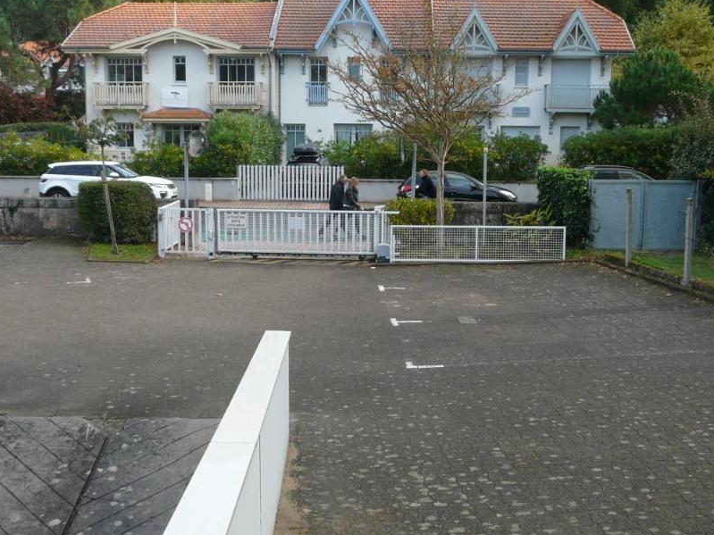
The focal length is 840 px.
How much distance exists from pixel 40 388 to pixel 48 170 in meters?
18.6

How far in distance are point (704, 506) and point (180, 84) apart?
33802 millimetres

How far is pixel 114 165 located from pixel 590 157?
47.8ft

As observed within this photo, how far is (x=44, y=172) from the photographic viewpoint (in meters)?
26.2

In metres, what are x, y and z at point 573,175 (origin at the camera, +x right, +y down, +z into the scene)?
(4.71, -2.01, 18.24)

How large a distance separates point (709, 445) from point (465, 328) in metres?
4.85

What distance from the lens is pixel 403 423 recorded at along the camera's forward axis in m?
7.16

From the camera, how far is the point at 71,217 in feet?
63.9

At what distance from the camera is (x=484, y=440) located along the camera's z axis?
21.9 ft

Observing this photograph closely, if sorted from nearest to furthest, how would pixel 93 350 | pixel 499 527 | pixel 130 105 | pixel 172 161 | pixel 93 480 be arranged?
pixel 499 527 → pixel 93 480 → pixel 93 350 → pixel 172 161 → pixel 130 105

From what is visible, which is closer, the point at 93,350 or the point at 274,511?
the point at 274,511

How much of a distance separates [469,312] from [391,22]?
82.8 feet

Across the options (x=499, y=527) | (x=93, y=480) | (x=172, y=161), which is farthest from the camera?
(x=172, y=161)

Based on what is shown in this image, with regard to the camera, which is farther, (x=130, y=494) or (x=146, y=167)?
(x=146, y=167)

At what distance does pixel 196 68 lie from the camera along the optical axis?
36.2m

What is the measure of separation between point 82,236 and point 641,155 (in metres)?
16.1

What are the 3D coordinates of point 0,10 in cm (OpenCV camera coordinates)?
(-1866, -1347, 4330)

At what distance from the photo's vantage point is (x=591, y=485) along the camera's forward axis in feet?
18.9

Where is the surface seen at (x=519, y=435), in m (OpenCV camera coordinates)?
(1.30, 1.34, 6.79)

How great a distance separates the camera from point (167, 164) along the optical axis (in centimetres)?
2748

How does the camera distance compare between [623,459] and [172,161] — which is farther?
[172,161]

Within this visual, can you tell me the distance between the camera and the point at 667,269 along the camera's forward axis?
15.1 m

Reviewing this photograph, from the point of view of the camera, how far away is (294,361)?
30.8ft
